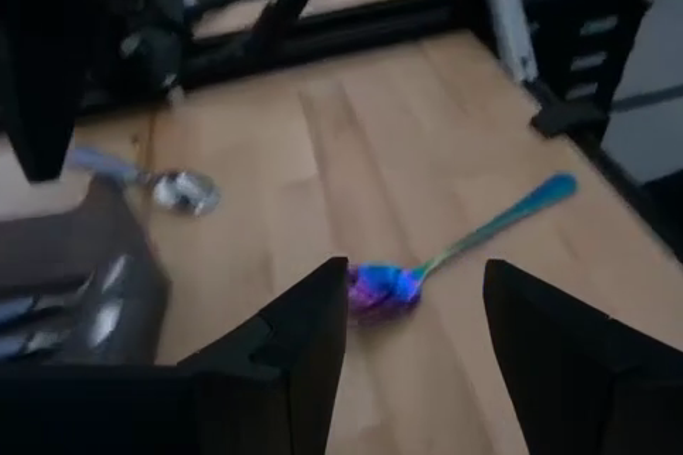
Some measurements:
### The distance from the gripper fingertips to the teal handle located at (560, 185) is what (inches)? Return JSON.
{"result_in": 9.7}

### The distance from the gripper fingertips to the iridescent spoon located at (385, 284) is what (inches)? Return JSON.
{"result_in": 6.0}

